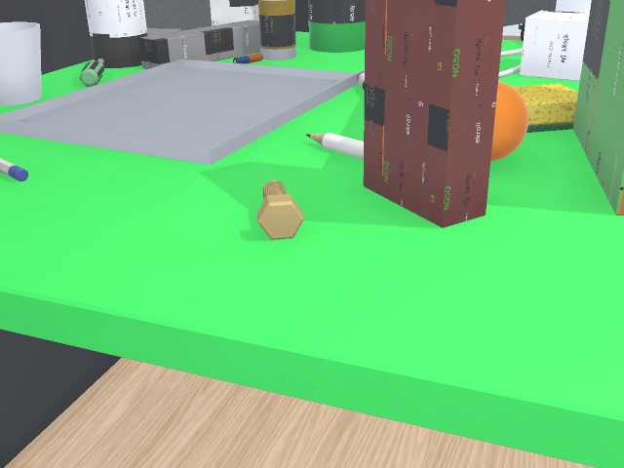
more remote of the tray located at x=180, y=108 and the bolt located at x=279, y=212	The tray.
more remote of the spot at pixel x=456, y=10 and the screwdriver located at x=92, y=72	The screwdriver located at x=92, y=72.
more remote of the spot at pixel x=517, y=15 and the box located at x=201, y=44	The spot at pixel x=517, y=15.
more remote of the spot at pixel x=202, y=5 and the spot at pixel x=22, y=412	The spot at pixel x=202, y=5.
